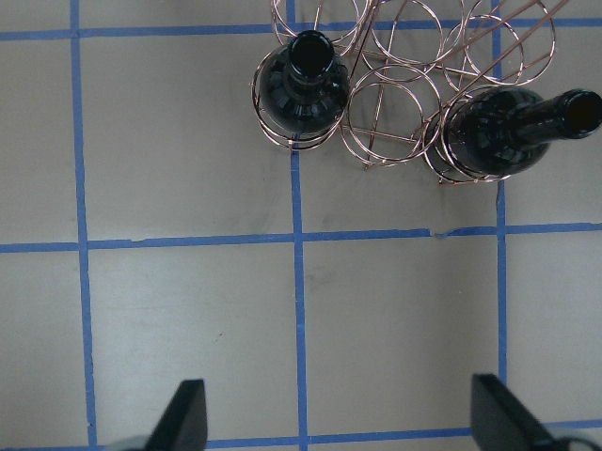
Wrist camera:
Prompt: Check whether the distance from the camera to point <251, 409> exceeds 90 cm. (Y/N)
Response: N.

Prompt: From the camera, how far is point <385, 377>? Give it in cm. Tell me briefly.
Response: Somewhere near 51.0 cm.

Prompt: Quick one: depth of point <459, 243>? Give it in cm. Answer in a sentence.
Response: It's about 50.8 cm away.

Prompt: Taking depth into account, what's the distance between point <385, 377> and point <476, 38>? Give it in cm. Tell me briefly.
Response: About 40.4 cm, straight-line.

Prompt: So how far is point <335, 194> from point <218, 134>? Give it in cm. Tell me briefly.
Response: Straight line: 14.9 cm.

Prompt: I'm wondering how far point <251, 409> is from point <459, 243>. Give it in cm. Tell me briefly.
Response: Estimated: 31.0 cm.

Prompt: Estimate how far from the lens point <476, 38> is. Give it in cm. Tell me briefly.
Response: Estimated at 49.1 cm.

